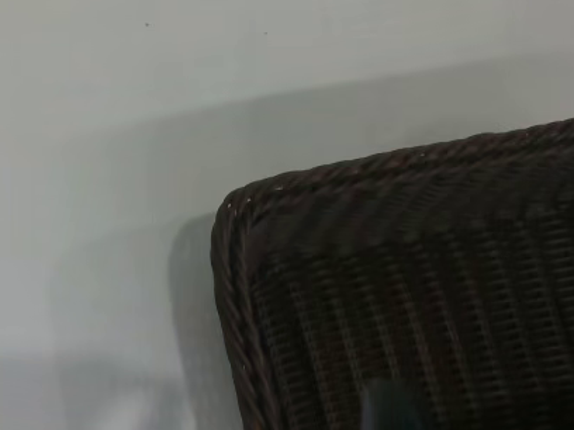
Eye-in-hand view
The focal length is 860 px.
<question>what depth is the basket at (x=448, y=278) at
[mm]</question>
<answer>500 mm</answer>
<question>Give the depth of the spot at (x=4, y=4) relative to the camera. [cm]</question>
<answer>49.7 cm</answer>
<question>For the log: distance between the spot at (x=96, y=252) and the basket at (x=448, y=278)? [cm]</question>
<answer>20.1 cm</answer>
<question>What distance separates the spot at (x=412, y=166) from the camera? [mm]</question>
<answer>406 mm</answer>
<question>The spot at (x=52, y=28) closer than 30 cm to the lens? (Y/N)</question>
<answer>N</answer>
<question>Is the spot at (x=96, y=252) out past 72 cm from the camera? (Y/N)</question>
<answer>N</answer>
